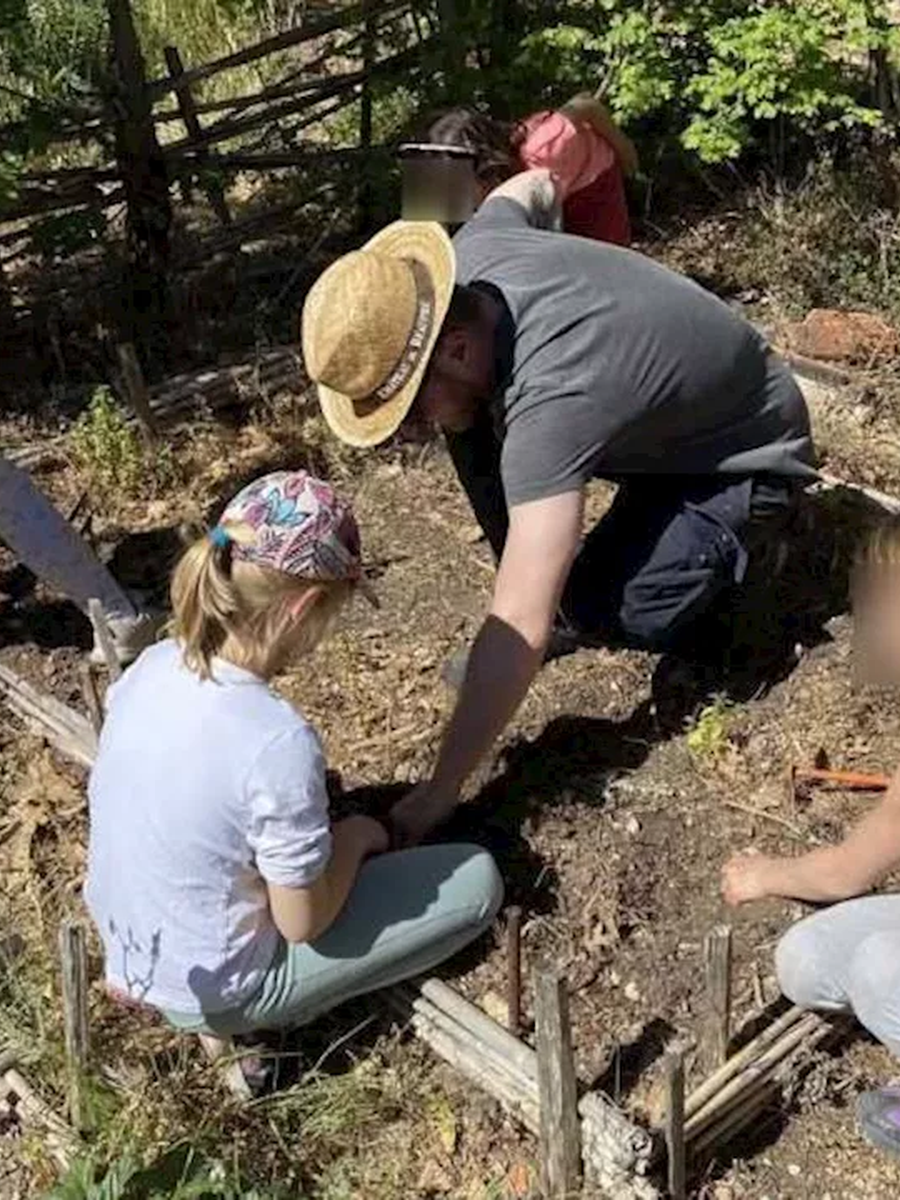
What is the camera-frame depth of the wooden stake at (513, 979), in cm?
302.0
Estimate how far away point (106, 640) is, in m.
3.820
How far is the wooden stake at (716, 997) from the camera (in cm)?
281.4
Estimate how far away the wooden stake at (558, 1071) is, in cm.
267.4
